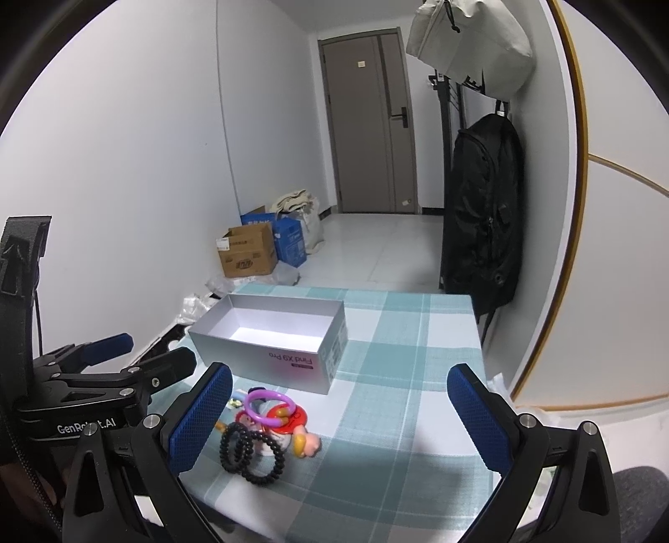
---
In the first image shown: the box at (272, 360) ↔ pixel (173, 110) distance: 1253 millimetres
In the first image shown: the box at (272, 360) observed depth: 254 millimetres
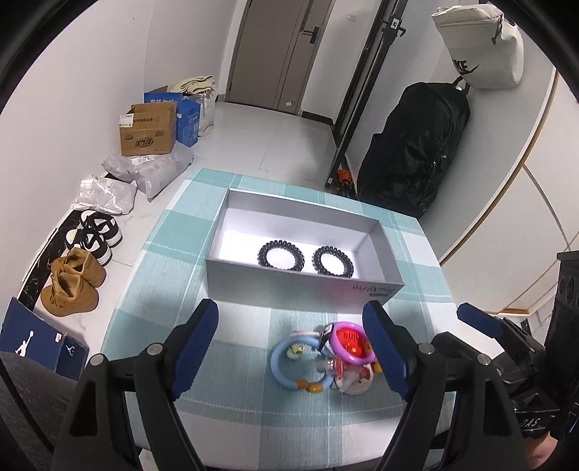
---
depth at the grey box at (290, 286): 183 millimetres
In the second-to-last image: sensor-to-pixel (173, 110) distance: 775 millimetres
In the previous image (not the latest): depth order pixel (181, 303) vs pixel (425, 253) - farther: Pixel (425, 253)
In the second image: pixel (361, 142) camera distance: 1160 millimetres
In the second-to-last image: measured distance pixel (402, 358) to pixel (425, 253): 1395 millimetres
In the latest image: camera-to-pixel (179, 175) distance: 971 millimetres
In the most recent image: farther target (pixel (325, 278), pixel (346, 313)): Pixel (346, 313)
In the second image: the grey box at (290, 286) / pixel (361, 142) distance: 1245 millimetres
